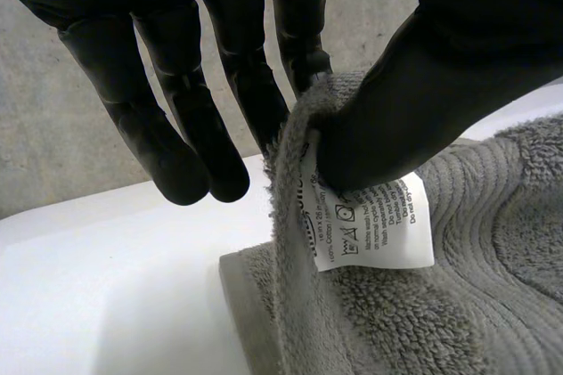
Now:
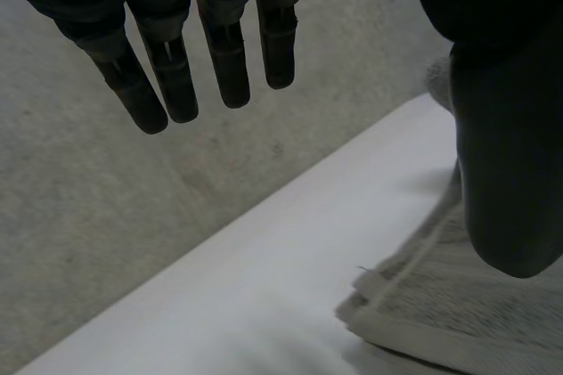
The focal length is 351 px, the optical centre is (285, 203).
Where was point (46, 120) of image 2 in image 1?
out of view
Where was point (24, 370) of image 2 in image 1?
[145, 184]
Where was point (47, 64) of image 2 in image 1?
out of view
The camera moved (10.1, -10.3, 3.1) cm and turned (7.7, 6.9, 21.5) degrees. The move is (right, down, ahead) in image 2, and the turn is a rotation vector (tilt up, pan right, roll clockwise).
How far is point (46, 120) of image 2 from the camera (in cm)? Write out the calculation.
Same point in image 1: out of view, so can't triangulate
Depth by eye ≈ 52.5 cm
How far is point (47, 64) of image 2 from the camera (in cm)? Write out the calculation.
Same point in image 1: out of view, so can't triangulate
Depth by eye ≈ 52.3 cm
